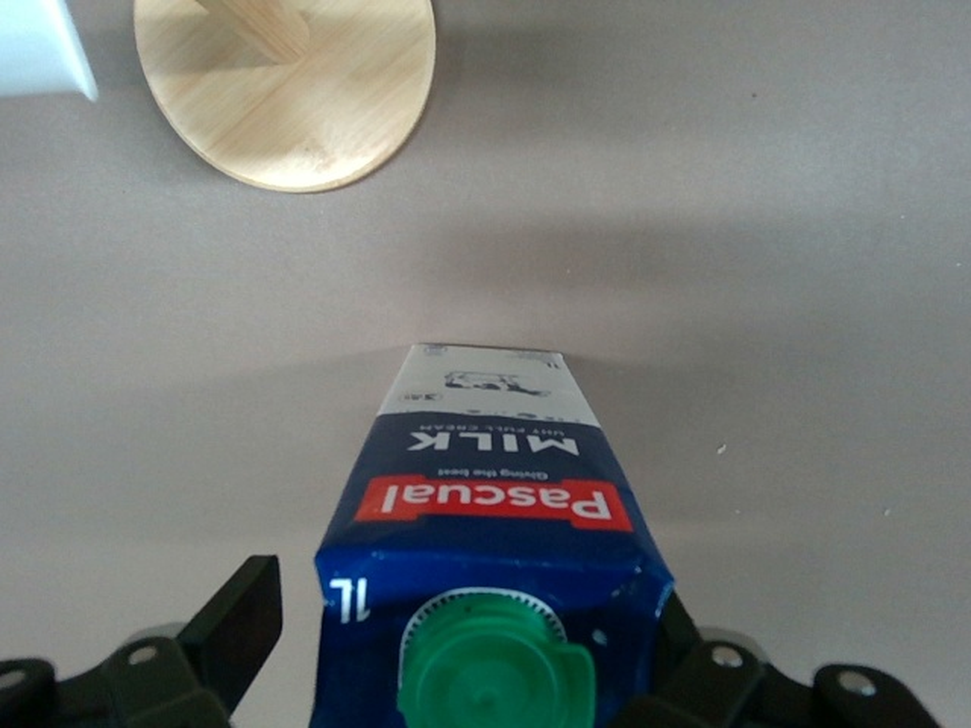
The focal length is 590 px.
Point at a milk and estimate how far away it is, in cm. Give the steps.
Position in the image: (486, 569)
Edges: (326, 534), (655, 543)
Span in the image = sqrt((655 - 326)^2 + (543 - 534)^2) = 329 px
Actual span: about 6.7 cm
Depth = focal length * actual span / span in the image = 590 * 6.7 / 329 = 12.0 cm
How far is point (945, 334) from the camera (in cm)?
29.7
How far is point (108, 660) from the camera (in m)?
0.103
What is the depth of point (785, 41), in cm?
26.1
